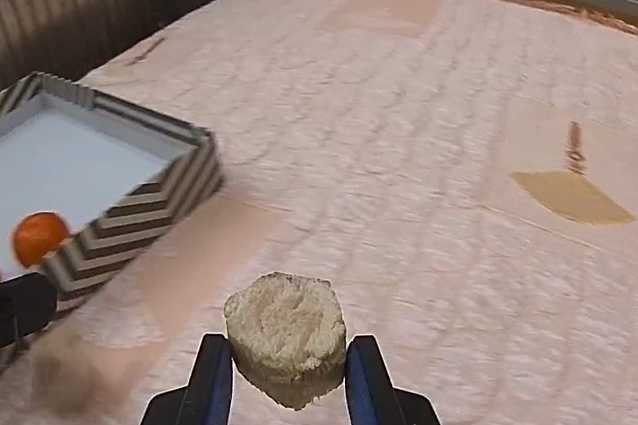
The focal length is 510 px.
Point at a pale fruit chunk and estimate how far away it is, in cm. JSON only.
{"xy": [286, 337], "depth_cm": 11.6}
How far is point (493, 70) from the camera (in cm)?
36.6
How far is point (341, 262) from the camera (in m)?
0.239
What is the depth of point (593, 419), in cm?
16.0
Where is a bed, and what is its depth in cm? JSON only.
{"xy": [563, 297], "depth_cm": 20.5}
